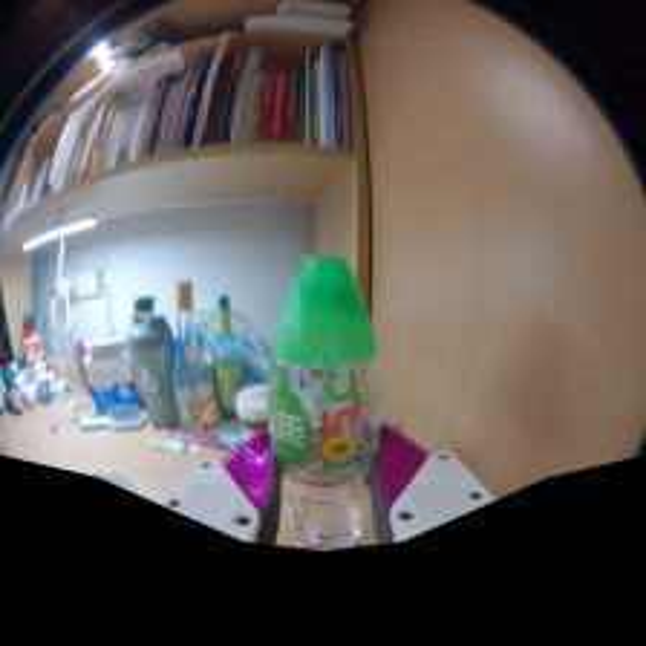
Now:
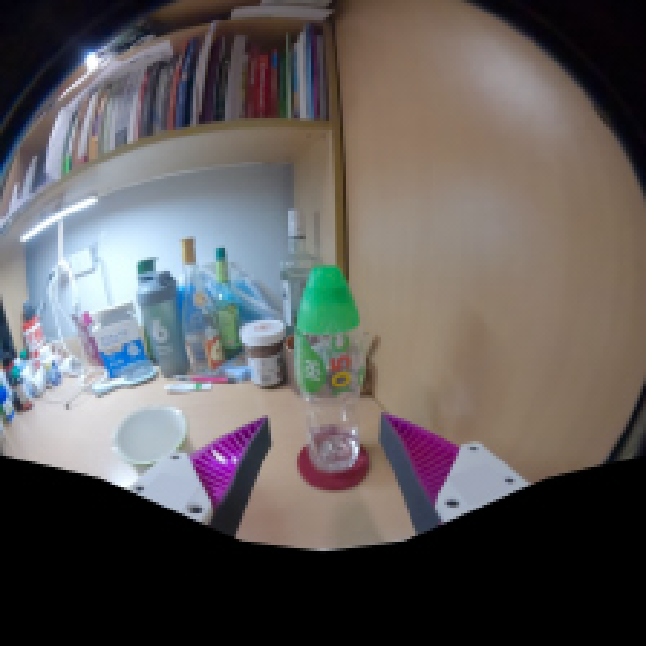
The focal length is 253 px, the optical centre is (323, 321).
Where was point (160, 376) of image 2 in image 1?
[148, 425]
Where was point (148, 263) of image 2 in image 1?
[147, 302]
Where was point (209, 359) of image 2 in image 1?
[200, 420]
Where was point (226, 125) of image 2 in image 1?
[233, 148]
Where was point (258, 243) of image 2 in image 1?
[272, 292]
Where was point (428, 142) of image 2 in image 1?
[481, 165]
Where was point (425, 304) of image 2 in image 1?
[472, 394]
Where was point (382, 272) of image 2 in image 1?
[414, 344]
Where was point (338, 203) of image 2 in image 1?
[362, 250]
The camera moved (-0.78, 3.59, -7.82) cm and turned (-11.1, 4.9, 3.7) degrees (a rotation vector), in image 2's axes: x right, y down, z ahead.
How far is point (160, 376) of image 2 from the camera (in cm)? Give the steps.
Same point in image 1: (148, 425)
Lens distortion: too large to triangulate
Depth by eye ~ 45.6 cm
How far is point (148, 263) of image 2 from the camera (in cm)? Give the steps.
Same point in image 1: (147, 302)
Lens distortion: too large to triangulate
Depth by eye ~ 45.0 cm
